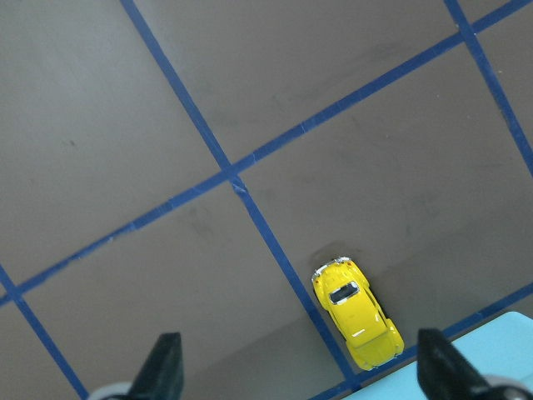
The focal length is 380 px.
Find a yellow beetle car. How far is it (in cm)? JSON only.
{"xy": [341, 287], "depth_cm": 33.7}
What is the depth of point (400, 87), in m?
0.34
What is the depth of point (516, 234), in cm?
35.5
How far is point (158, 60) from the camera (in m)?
0.34
